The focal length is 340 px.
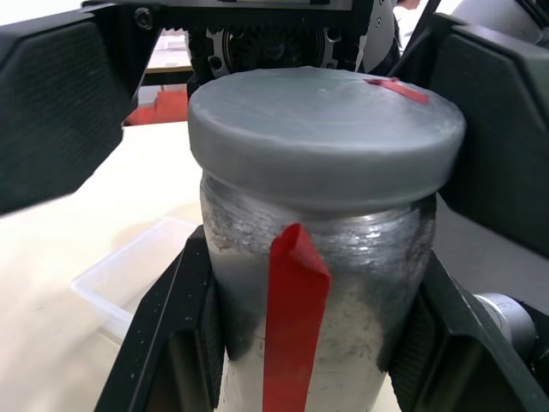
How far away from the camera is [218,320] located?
0.228 ft

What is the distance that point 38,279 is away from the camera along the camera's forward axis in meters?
0.296

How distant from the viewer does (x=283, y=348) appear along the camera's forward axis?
2.39 inches

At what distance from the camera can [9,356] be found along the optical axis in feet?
0.762

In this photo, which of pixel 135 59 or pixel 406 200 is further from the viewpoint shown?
pixel 135 59

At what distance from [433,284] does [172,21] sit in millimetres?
85

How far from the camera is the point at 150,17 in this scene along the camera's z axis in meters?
0.080

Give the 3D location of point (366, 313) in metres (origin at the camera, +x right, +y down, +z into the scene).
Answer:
(0.016, 0.019, 0.059)

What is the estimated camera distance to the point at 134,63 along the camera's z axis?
0.079 metres

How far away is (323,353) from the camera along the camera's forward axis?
62mm

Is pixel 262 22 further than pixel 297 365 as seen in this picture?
Yes

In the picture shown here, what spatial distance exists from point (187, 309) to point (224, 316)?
12 mm

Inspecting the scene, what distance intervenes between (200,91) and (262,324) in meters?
0.046

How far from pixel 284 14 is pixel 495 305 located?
1.166ft

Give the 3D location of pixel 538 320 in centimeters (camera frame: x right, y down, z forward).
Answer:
(24.5, 10.8, 30.9)

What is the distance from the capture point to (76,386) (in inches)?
8.36
